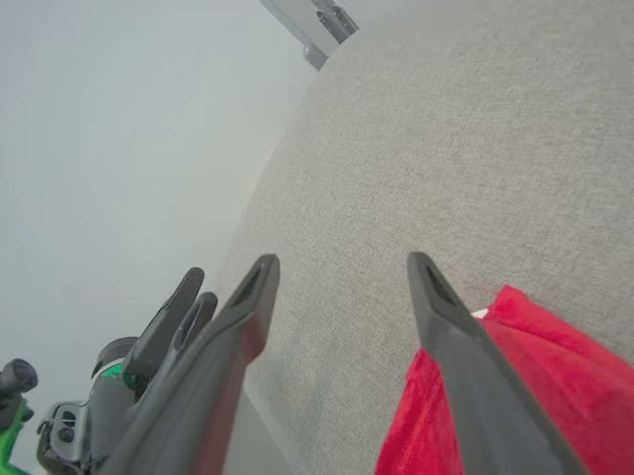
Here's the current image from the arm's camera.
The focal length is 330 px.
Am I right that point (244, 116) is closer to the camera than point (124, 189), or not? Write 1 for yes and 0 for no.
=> 0
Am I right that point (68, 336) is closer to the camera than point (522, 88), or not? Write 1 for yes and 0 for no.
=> 0
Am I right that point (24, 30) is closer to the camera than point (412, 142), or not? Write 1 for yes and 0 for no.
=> 0
